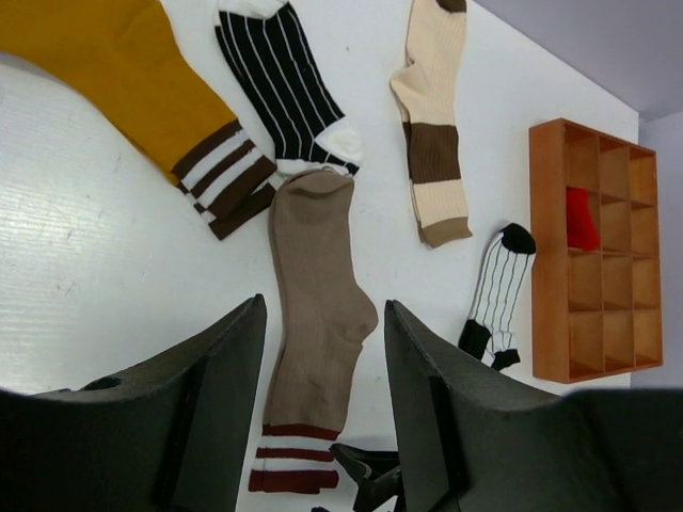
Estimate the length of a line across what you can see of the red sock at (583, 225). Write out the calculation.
Real span ≈ 7.9 cm
Edge pixels: (583, 189), (583, 249)
Span in the image = 249 - 189 = 60 px
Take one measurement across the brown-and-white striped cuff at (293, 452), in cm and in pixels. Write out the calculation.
Real span ≈ 6.0 cm
Edge pixels: (293, 425), (293, 492)
Span in the image = 492 - 425 = 67 px
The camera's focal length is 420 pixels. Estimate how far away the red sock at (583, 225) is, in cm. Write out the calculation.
Distance = focal length * real span / span in the image = 420 * 7.9 / 60 = 55.3 cm
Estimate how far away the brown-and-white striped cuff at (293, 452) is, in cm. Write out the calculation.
Distance = focal length * real span / span in the image = 420 * 6.0 / 67 = 37.6 cm
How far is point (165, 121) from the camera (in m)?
0.333
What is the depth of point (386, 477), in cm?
27.9
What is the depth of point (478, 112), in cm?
52.9
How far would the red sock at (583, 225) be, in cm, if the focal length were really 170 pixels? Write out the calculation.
Distance = focal length * real span / span in the image = 170 * 7.9 / 60 = 22.4 cm
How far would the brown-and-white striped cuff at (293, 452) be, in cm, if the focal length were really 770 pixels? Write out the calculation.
Distance = focal length * real span / span in the image = 770 * 6.0 / 67 = 69.0 cm
